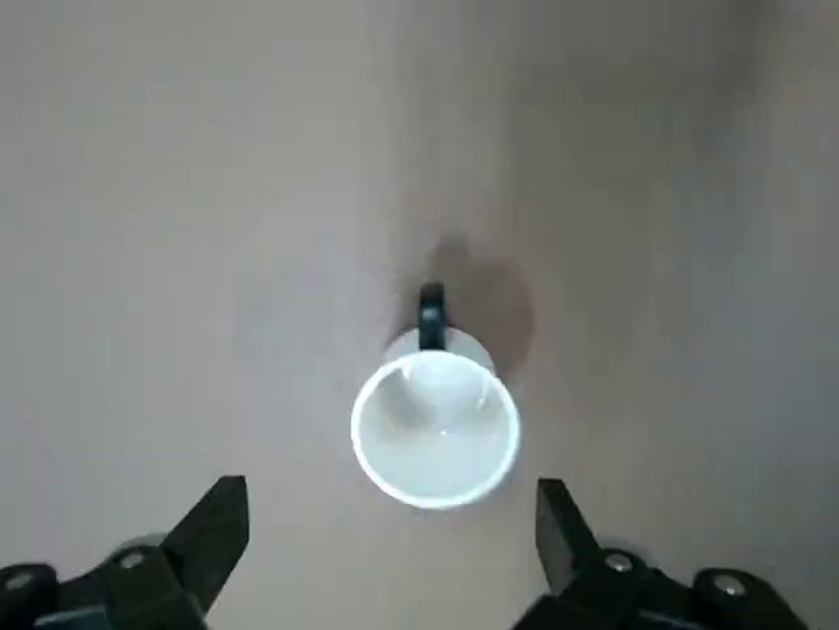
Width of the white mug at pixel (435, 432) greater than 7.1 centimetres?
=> Yes.
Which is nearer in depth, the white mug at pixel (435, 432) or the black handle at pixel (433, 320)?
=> The black handle.
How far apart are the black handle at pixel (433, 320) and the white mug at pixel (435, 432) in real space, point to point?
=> Approximately 0.114 metres.
